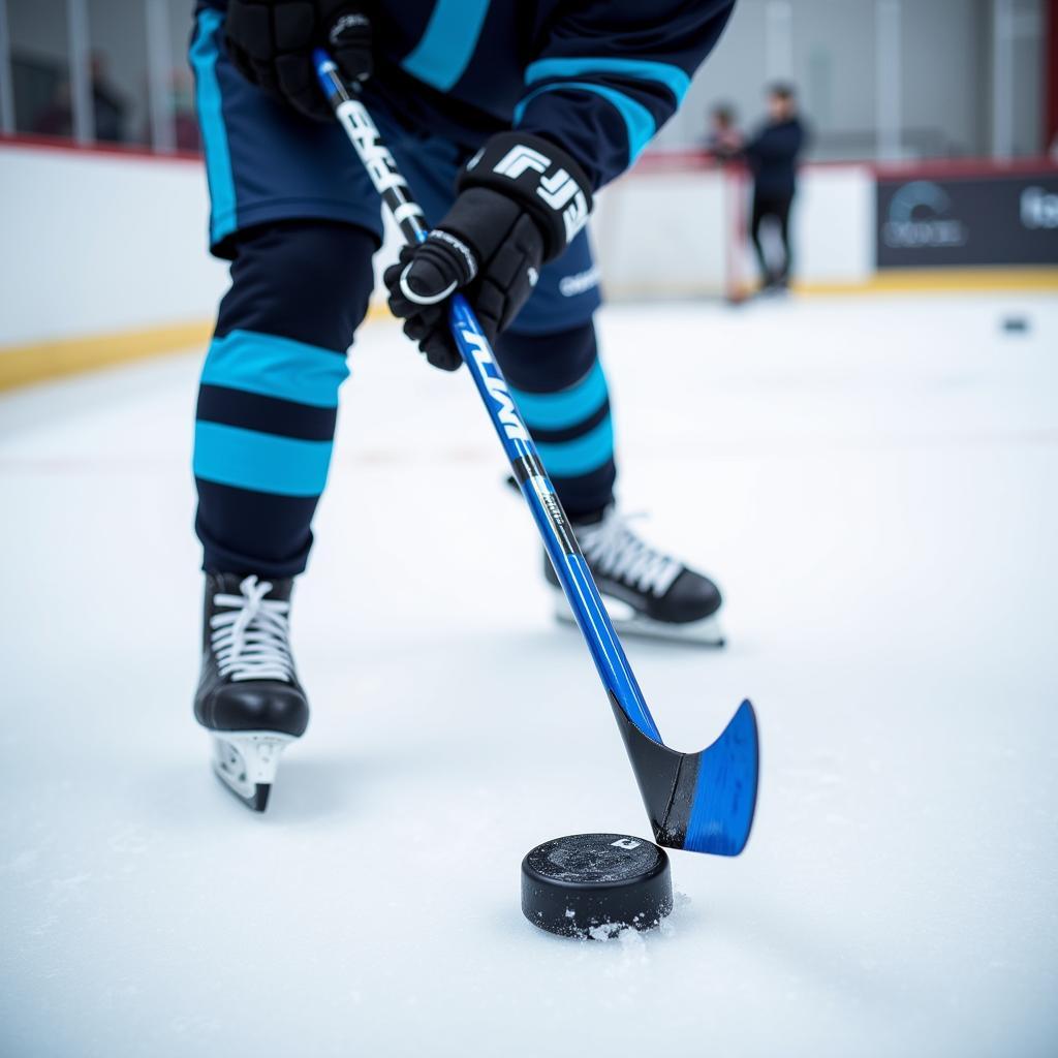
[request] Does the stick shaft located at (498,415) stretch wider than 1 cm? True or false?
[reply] true
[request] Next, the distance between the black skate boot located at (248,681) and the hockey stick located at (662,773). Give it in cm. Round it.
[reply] 56 cm
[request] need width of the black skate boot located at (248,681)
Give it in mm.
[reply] 113 mm
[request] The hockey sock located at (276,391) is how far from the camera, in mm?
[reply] 2416 mm
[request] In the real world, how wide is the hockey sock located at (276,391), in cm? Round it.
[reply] 16 cm
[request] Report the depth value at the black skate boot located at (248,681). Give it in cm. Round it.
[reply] 234 cm
